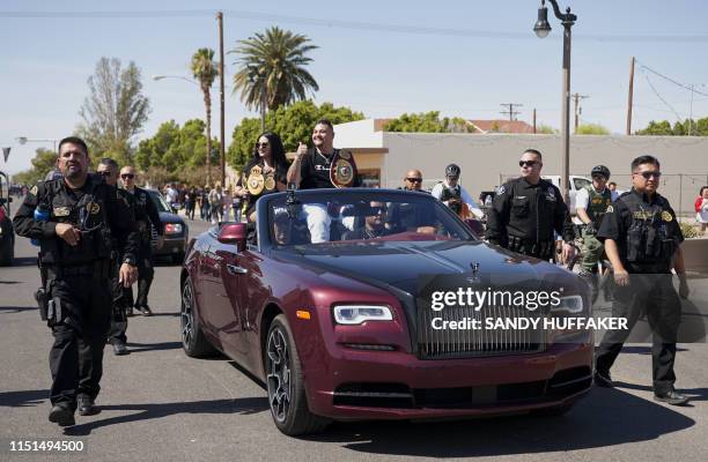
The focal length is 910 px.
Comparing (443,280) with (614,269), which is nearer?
(443,280)

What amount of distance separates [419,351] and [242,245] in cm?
212

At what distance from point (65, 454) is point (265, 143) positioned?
4.56m

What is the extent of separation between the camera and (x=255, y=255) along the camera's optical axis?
6.28 meters

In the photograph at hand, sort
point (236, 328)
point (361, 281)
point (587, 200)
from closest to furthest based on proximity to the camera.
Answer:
point (361, 281) < point (236, 328) < point (587, 200)

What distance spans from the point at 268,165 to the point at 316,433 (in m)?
4.11

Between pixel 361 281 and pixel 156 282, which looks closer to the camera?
pixel 361 281

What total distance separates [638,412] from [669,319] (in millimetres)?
837

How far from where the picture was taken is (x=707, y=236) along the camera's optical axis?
67.0ft

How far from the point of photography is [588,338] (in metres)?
5.45

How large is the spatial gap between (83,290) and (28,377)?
1.92 metres

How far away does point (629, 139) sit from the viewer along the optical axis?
165 ft

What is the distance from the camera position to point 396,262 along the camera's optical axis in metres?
5.50

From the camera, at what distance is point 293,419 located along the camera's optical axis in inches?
211

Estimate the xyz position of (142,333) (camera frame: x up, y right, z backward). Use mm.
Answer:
(-1108, -2286, -9844)

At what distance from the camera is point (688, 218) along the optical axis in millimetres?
40781

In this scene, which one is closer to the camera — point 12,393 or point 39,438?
point 39,438

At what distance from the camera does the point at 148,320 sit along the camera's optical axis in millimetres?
10836

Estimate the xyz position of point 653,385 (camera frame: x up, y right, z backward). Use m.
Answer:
(-1.17, 2.26, -6.86)

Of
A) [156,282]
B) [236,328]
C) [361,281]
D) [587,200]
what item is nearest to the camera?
[361,281]

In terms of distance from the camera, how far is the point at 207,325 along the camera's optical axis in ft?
24.7

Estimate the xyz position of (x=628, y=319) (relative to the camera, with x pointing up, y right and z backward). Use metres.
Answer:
(-0.68, 2.11, -6.97)

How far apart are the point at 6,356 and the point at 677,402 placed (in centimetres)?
583
